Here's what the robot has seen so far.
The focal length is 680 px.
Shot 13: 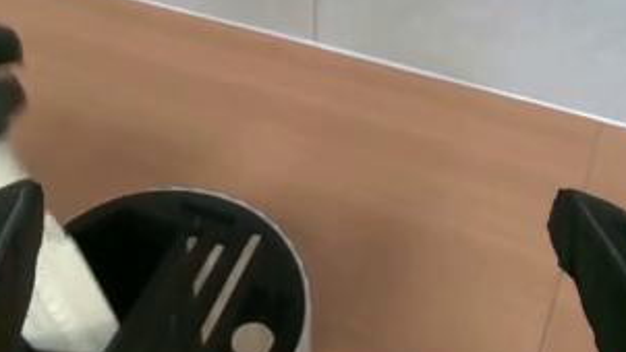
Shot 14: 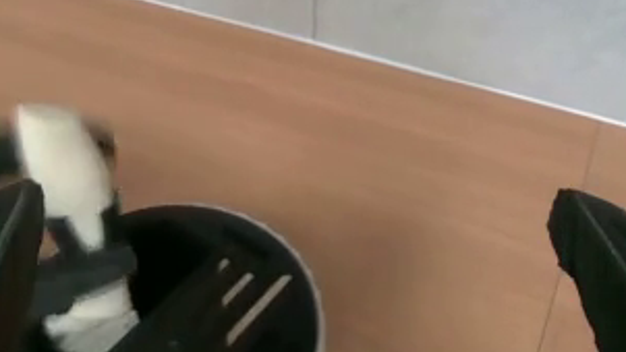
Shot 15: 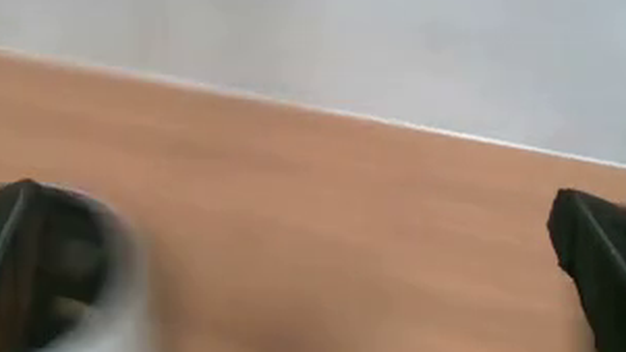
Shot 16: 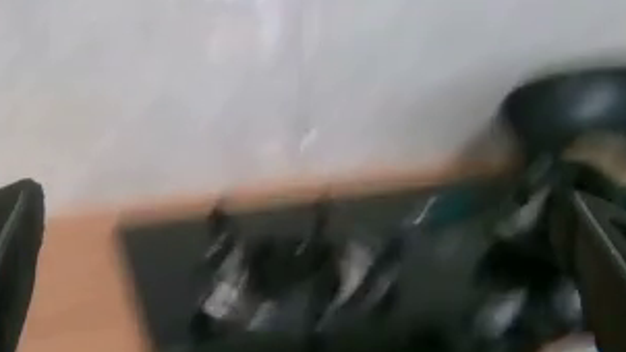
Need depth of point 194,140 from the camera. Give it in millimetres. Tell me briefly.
Maybe 890 mm.
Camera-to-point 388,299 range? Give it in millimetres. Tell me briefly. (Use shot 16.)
About 625 mm from the camera.
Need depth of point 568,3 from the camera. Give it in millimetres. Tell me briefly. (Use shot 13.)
Somewhere near 622 mm.
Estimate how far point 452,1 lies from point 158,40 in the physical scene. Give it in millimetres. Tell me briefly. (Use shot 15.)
It's about 328 mm.
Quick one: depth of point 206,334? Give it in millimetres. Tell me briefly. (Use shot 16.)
The camera is 570 mm from point 206,334.
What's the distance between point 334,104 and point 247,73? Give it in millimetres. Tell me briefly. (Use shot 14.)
~108 mm
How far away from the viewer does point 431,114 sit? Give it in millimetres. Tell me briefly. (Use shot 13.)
Its depth is about 697 mm.
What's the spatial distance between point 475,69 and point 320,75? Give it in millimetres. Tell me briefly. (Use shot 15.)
It's about 166 mm.
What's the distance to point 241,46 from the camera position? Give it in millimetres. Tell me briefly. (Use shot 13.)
It's roughly 775 mm from the lens.
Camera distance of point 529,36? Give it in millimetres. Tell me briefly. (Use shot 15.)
About 691 mm from the camera.
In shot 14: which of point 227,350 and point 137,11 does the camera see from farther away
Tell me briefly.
Point 137,11 is farther.
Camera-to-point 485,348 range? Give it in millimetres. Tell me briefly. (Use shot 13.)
532 mm from the camera.
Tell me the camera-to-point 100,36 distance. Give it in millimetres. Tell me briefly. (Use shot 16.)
791 mm, roughly.
